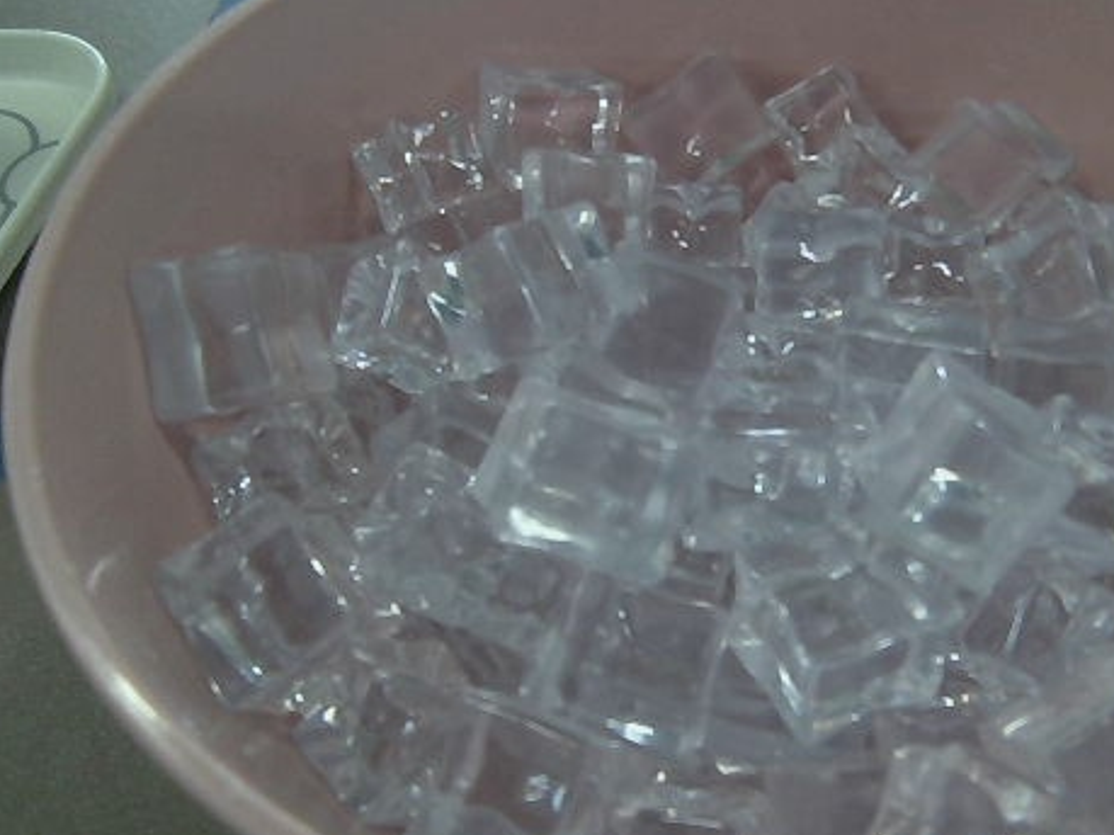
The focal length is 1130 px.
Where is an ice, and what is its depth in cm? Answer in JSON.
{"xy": [231, 319], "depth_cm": 18.0}
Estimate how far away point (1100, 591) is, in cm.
16.2
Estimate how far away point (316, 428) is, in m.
0.179
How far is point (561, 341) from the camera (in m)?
0.188
